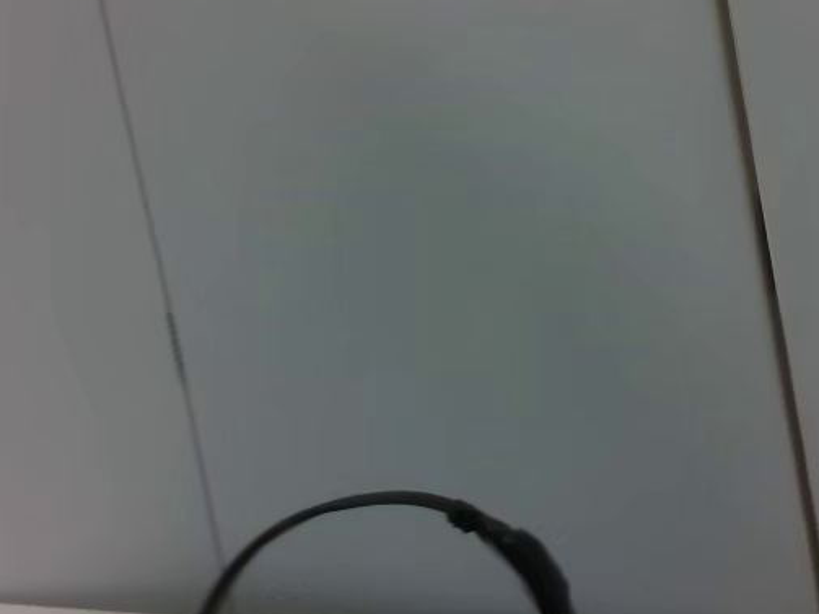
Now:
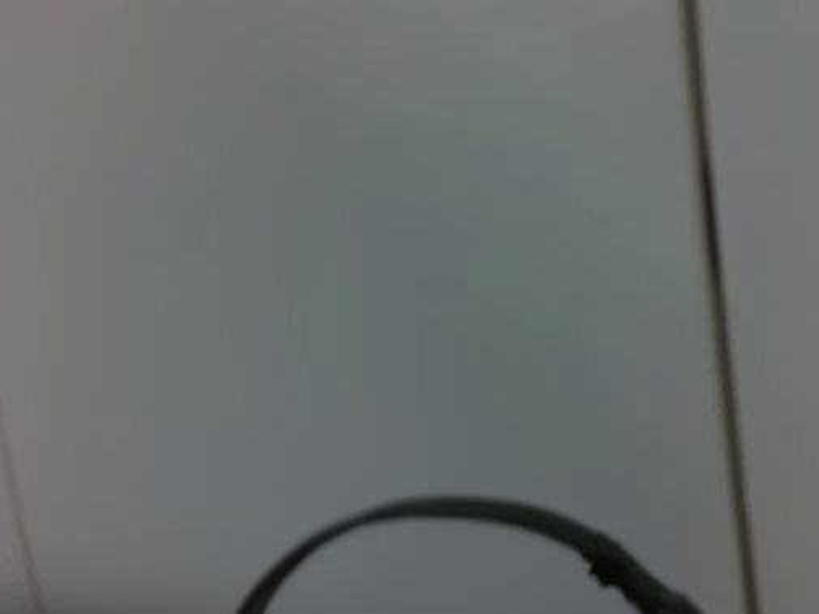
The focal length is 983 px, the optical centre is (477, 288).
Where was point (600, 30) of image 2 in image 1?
[666, 95]
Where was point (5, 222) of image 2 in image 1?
[200, 270]
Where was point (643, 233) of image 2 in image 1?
[710, 255]
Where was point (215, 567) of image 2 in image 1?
[371, 548]
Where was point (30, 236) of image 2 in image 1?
[219, 281]
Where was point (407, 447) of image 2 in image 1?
[525, 440]
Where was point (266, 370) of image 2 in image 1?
[408, 381]
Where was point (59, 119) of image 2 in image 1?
[242, 186]
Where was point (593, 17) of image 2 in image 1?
[660, 85]
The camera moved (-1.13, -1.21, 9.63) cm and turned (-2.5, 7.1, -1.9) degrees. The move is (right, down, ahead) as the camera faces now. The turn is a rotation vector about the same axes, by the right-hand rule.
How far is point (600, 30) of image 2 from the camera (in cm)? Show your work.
Match in image 1: (666, 95)
Lens distortion: small
Without the rotation = (666, 95) rotated by (2.5, -7.1, 1.9) degrees = (550, 58)
Shift in x = 550 - 600 = -50 px
Pixels from centre = 550 - 477 = 73 px
Depth = (focal length · move right - pixels from centre · move ahead) / shift = (983 · (-1.13) - 73 · 9.63) / (-50) = (-1110.79 - 702.99) / (-50) = -1813.78 / (-50) = 36.3 cm
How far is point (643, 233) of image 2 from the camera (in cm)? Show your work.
Match in image 1: (710, 255)
Lens distortion: small
Without the rotation = (710, 255) rotated by (2.5, -7.1, 1.9) degrees = (586, 219)
Shift in x = 586 - 643 = -57 px
Pixels from centre = 586 - 477 = 109 px
Depth = (focal length · move right - pixels from centre · move ahead) / shift = (983 · (-1.13) - 109 · 9.63) / (-57) = (-1110.79 - 1049.67) / (-57) = -2160.46 / (-57) = 37.9 cm
